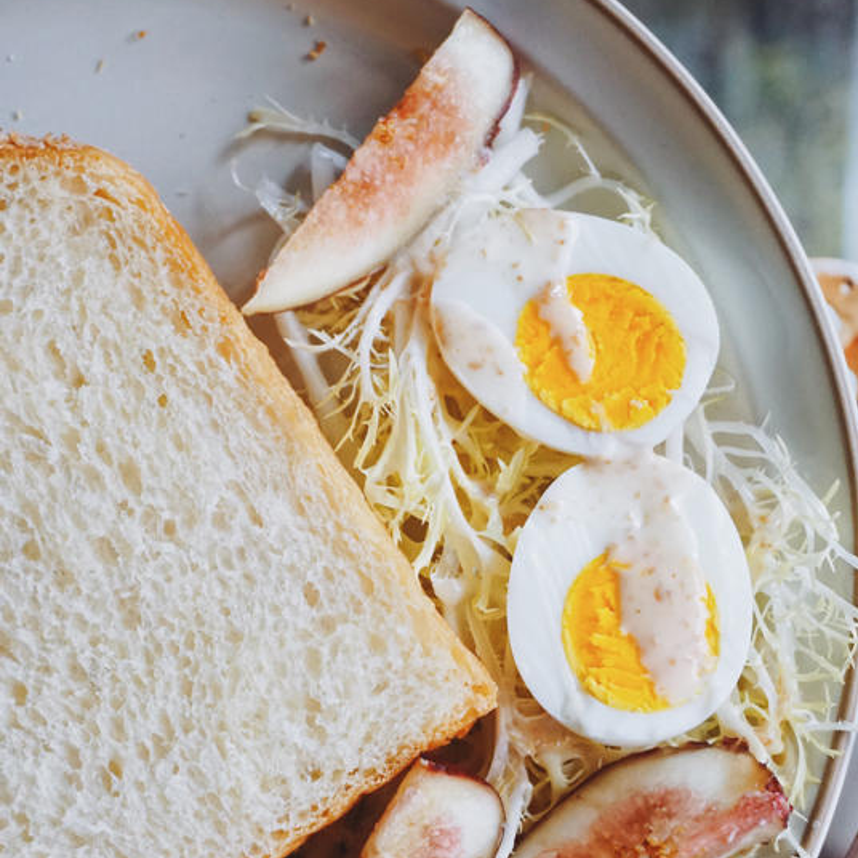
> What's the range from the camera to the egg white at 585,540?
0.282 meters
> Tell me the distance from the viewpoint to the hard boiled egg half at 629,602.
0.280 meters
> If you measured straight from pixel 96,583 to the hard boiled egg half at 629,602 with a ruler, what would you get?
0.090 meters
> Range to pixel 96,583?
0.274 meters
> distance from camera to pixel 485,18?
0.293 meters
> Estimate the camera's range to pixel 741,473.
0.298 meters
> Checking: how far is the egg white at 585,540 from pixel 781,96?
0.100 meters
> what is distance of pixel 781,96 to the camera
0.316 meters
